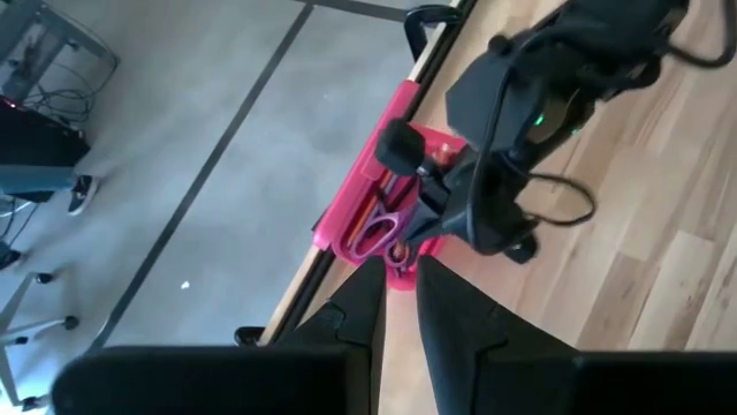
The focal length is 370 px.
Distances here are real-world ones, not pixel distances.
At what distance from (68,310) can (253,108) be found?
4.542ft

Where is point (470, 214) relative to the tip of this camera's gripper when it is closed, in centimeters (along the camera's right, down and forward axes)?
(6.5, -1.6, 17.4)

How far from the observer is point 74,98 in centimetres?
245.3

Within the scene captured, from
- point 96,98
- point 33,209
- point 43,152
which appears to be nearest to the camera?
point 43,152

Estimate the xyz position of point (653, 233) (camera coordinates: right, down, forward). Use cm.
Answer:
(32.5, 2.6, 42.5)

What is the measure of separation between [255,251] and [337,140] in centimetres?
60.6

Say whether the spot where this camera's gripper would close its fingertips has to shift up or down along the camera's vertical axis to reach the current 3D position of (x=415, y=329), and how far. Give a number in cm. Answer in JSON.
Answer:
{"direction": "down", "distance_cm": 13.3}

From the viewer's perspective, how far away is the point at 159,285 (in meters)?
1.72

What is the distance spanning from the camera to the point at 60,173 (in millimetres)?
2098

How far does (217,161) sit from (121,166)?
0.69 meters

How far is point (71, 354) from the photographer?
1.76 metres

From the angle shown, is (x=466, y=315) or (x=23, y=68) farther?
(x=23, y=68)

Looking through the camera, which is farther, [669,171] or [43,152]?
[43,152]

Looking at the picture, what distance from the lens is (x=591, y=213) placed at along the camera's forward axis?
0.45m

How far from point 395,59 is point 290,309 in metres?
1.45

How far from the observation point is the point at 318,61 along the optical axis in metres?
1.86

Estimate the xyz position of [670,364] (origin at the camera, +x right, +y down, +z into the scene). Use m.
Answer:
(0.029, 0.015, 0.035)

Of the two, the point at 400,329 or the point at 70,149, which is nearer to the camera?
the point at 400,329

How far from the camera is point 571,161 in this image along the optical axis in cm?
48.2

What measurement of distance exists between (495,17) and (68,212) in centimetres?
249.7

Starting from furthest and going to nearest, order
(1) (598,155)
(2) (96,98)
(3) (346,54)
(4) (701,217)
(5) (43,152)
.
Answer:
(2) (96,98)
(5) (43,152)
(3) (346,54)
(1) (598,155)
(4) (701,217)

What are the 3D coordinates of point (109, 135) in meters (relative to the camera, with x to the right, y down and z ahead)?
(-1.578, -0.455, 2.233)

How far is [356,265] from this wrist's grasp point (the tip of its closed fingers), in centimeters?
40.5

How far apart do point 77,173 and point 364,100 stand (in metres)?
1.84

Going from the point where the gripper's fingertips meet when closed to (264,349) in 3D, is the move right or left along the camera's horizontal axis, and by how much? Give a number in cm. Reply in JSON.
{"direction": "left", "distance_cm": 2.1}

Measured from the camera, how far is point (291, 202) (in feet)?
5.33

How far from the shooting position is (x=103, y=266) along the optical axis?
6.193 feet
